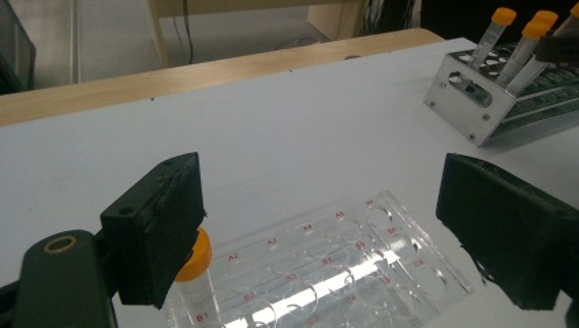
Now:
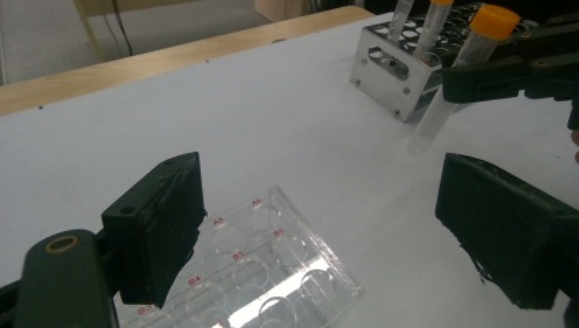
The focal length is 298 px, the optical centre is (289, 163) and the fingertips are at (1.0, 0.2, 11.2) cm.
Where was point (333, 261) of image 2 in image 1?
[442, 259]
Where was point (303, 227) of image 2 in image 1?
[414, 227]
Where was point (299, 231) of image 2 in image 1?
[408, 231]
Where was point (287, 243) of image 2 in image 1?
[395, 241]
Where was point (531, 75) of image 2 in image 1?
out of view
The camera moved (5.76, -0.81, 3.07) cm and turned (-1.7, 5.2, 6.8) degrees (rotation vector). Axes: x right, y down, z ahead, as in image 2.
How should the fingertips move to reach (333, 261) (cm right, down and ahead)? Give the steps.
In image 1: (442, 259)
Lens distortion: small
Without the rotation = (442, 259) rotated by (1.7, -5.2, -6.8) degrees = (417, 229)
Shift in x = 417 - 333 = 84 px
Pixels from centre = 417 - 289 = 128 px
Depth = (focal length * move right - pixels from centre * move ahead) / shift = (298 * 5.76 - 128 * 3.07) / 84 = (1716.48 - 392.96) / 84 = 1323.52 / 84 = 15.8 cm
Right of the camera = (x - centre x) * depth / focal length = (333 - 289) * 15.8 / 298 = 2.3 cm
Down from the camera = (y - centre y) * depth / focal length = (261 - 163) * 15.8 / 298 = 5.2 cm
From the fingertips = (right, down, depth) - fingertips = (2.3, 5.2, 15.8) - (1.0, 0.2, 11.2) = (1.3, 5.0, 4.6) cm
Is that point where the fingertips would close? no
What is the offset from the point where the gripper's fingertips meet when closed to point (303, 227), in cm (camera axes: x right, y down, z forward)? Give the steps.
In image 1: (414, 227)
Lens distortion: small
Without the rotation = (414, 227) rotated by (1.7, -5.2, -6.8) degrees = (389, 203)
Shift in x = 389 - 303 = 86 px
Pixels from centre = 389 - 289 = 100 px
Depth = (focal length * move right - pixels from centre * move ahead) / shift = (298 * 5.76 - 100 * 3.07) / 86 = (1716.48 - 307) / 86 = 1409.48 / 86 = 16.4 cm
Right of the camera = (x - centre x) * depth / focal length = (303 - 289) * 16.4 / 298 = 0.8 cm
Down from the camera = (y - centre y) * depth / focal length = (227 - 163) * 16.4 / 298 = 3.5 cm
From the fingertips = (right, down, depth) - fingertips = (0.8, 3.5, 16.4) - (1.0, 0.2, 11.2) = (-0.2, 3.3, 5.2) cm
Is that point where the fingertips would close? no
